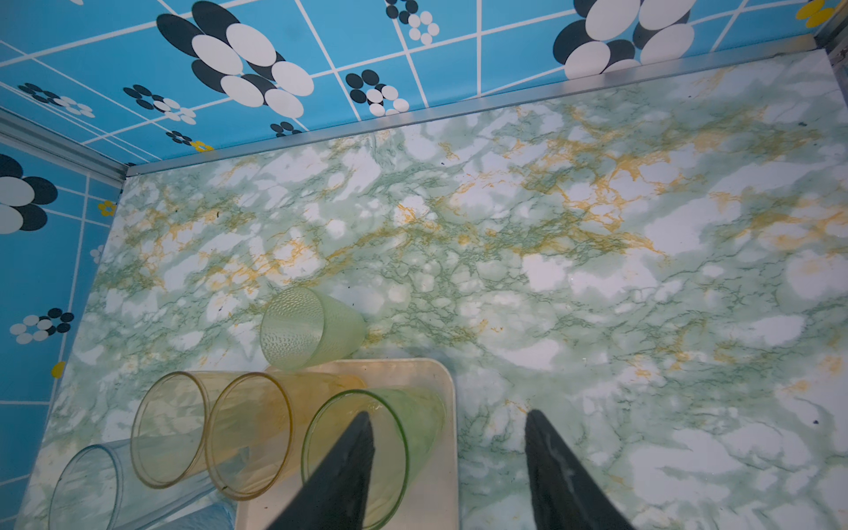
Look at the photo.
In the camera view, is neither 'the gripper is right of the pale green tumbler located at [313, 328]' nor 'the pale green tumbler located at [313, 328] is left of the gripper' false? Yes
If the pale green tumbler located at [313, 328] were removed, would the number of items to the right of the gripper, from the camera's view, go down? No
